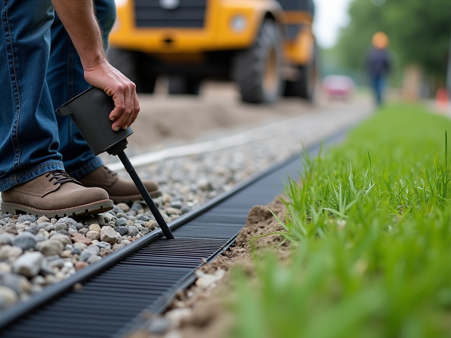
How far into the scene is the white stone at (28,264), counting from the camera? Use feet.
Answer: 4.7 ft.
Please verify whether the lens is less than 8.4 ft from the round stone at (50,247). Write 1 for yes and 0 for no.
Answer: 1
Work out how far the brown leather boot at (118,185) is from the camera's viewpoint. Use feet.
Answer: 6.8 ft.
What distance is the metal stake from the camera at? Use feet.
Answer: 5.8 ft.
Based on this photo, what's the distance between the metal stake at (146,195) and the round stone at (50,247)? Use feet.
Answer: 1.0 ft.
